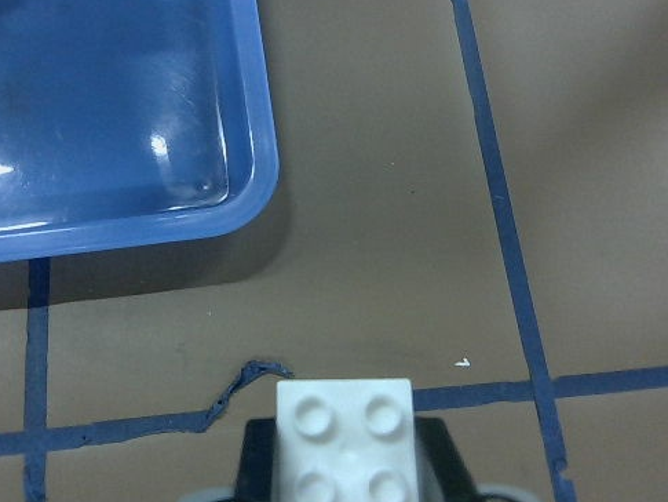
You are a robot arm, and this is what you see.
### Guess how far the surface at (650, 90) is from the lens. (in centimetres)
37.3 cm

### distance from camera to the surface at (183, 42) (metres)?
0.352 m

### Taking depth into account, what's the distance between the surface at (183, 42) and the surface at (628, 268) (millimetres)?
268 mm

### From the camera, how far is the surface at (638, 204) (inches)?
13.8 in

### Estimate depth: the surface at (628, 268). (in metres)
0.341 m

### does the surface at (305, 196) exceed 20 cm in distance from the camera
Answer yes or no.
yes

